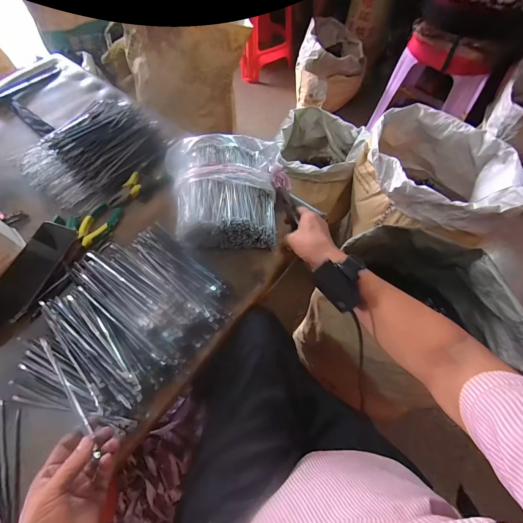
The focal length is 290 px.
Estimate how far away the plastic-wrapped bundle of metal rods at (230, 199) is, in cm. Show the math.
Endpoints: (166, 166), (282, 166)
Physical size ≈ 21.0 cm
Size in pixels = 282 - 166 = 116 px
Distance = focal length * physical size / size in pixels = 290 * 21.0 / 116 = 52.5 cm
